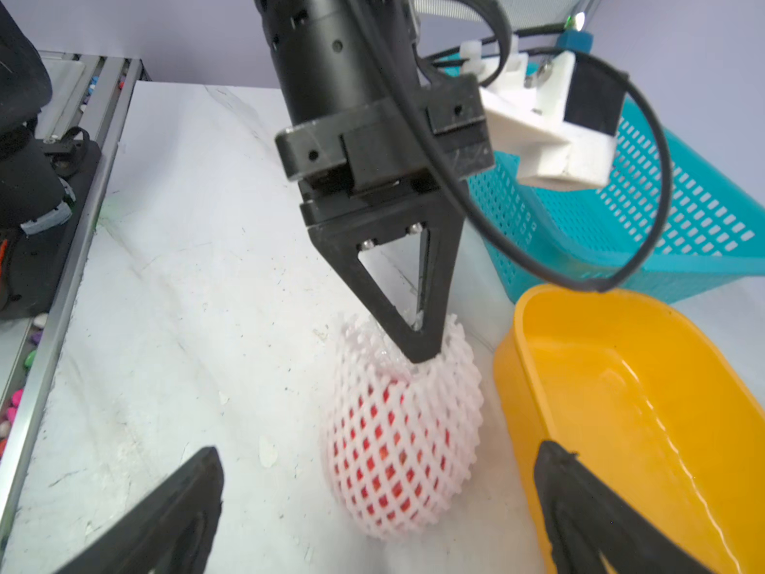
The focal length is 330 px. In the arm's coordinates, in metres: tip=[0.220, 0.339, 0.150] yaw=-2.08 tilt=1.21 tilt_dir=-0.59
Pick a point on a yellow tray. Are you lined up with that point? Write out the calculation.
Yellow tray: pixel (612, 378)
Going straight down, the gripper lands at: (327, 528)
Error right in the image ~ 0.235 m
Error up in the image ~ 0.106 m
Image right, in the arm's axes = (cos(yaw), sin(yaw)) = (cos(-2.08), sin(-2.08)) = (-0.487, -0.873)
Image up, in the arm's axes = (-sin(yaw), cos(yaw)) = (0.873, -0.487)
Move = error right * image right + error up * image up = 0.235 * (-0.487, -0.873) + 0.106 * (0.873, -0.487) = (-0.022, -0.257) m
Goal = tip + move = (0.220, 0.339) + (-0.022, -0.257) = (0.198, 0.082) m
Distance to move = sqrt((-0.022)**2 + (-0.257)**2) = 0.258 m
Lined up (within 0.02 m)? 0.258 >= 0.02, so no
